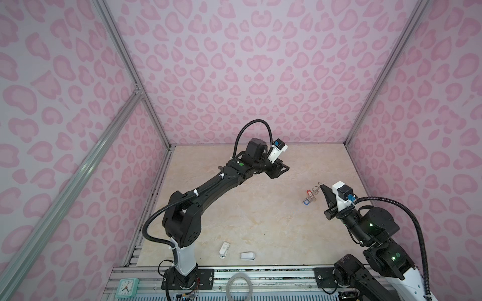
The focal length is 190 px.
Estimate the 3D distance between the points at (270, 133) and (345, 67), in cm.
55.1
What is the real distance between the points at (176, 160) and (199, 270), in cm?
65.5
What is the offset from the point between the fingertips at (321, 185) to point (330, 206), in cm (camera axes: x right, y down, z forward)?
1.3, 6.3, -4.3
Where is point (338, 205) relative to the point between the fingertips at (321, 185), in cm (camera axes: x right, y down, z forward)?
0.9, 4.6, -10.1
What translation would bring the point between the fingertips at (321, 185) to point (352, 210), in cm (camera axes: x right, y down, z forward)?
5.5, 6.1, -9.5
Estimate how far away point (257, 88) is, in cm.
97.3
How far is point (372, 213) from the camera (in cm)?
47.6
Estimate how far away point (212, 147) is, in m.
1.222
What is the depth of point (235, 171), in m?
0.597
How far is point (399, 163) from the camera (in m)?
0.861
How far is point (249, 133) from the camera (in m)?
1.201
